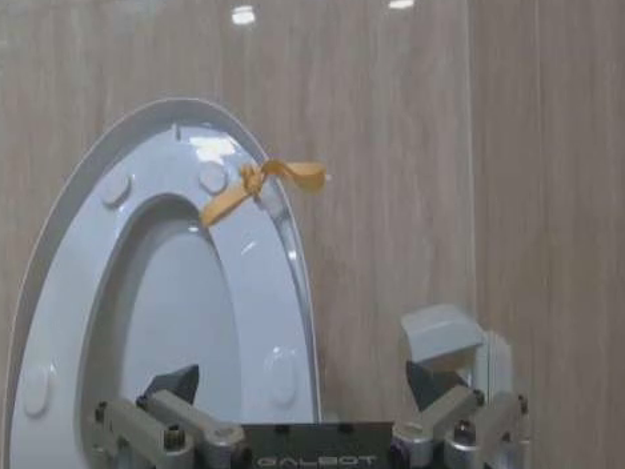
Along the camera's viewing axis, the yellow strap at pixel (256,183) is 52.2 centimeters out.
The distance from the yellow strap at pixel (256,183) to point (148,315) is 20.3 centimeters.
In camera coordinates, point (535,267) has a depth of 57.1 centimeters.
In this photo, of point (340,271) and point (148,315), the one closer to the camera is point (148,315).
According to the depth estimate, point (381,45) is 80.8 centimeters from the camera.
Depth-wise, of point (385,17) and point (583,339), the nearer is point (583,339).
